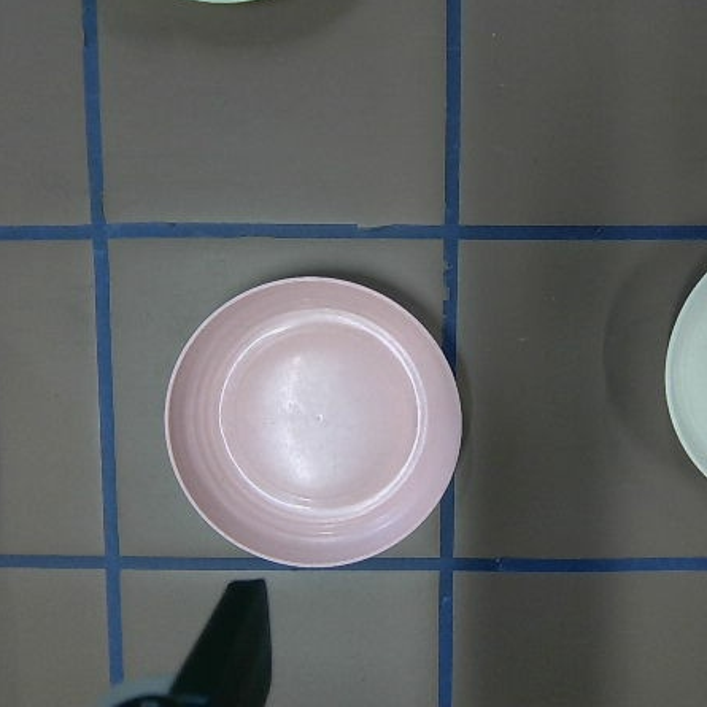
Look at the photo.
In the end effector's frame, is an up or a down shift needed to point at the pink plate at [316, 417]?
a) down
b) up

a) down

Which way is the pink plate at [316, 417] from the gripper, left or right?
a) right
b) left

b) left

